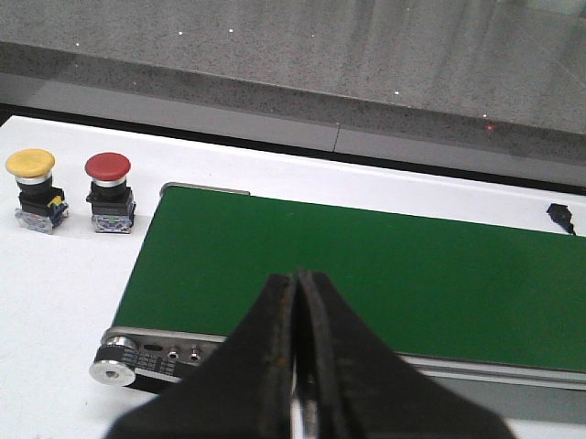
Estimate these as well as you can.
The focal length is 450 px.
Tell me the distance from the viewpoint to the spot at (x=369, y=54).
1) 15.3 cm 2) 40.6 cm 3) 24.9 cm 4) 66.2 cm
4
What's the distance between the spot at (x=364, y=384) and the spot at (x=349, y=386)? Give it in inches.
0.1 in
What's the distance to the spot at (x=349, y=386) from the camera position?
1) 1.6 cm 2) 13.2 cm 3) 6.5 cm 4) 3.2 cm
3
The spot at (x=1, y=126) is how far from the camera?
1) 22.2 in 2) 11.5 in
1
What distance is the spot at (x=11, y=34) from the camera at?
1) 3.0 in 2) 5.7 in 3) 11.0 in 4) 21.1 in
4
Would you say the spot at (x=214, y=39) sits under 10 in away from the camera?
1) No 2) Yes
1
